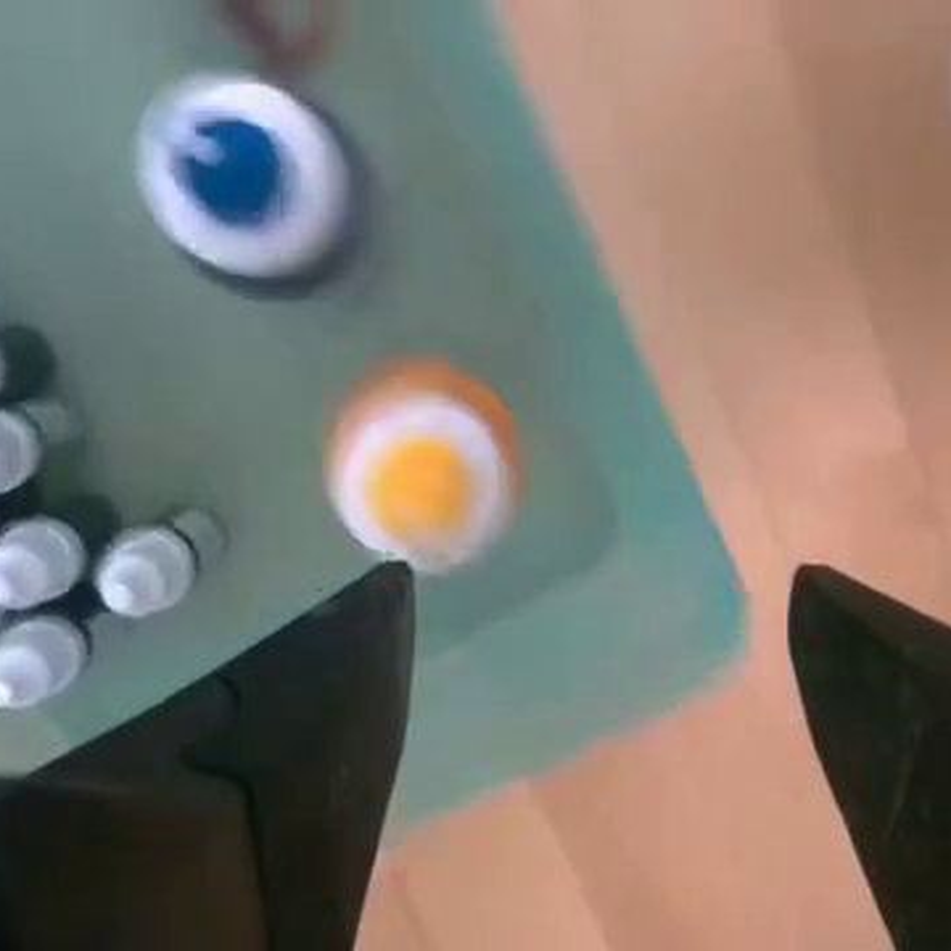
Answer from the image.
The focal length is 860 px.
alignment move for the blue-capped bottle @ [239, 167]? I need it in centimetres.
5.1 centimetres left, then 5.4 centimetres up
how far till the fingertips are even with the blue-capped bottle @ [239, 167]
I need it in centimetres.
roughly 3.1 centimetres
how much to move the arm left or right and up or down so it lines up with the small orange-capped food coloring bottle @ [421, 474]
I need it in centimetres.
2.7 centimetres left, then 1.0 centimetres up
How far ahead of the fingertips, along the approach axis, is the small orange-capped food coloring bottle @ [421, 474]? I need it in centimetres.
roughly 2.7 centimetres
